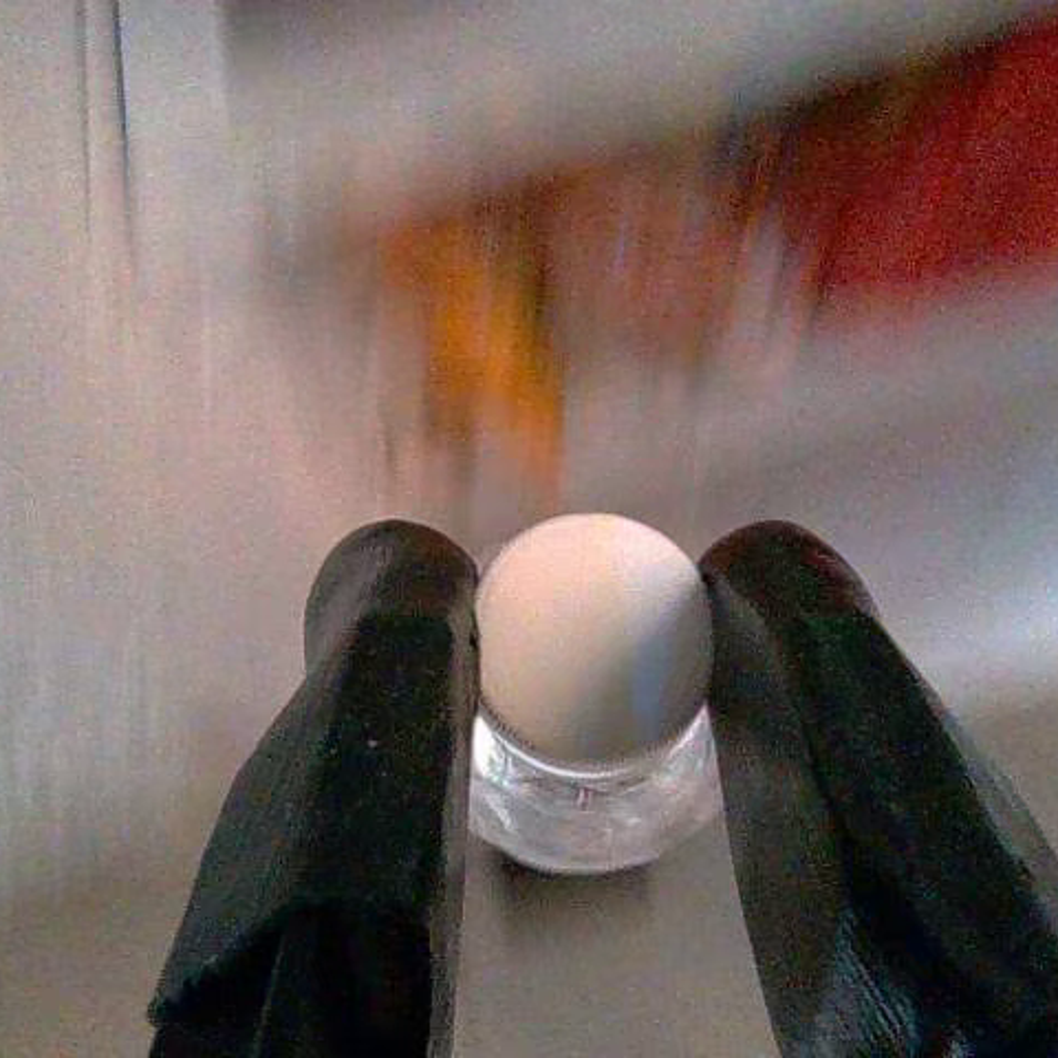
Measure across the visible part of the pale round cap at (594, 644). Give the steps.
Actual span ≈ 2.7 cm
Edges: (586, 513), (603, 764)
Apparent span = √((603 - 586)² + (764 - 513)²) = 252 px
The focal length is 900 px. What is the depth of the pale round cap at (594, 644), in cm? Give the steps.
Depth = focal length · actual span / apparent span = 900 · 2.7 / 252 = 9.6 cm
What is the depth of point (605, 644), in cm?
9.5
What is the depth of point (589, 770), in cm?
9.2
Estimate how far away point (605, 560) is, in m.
0.098
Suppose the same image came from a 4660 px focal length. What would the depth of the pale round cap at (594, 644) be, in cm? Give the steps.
Depth = focal length · actual span / apparent span = 4660 · 2.7 / 252 = 49.9 cm
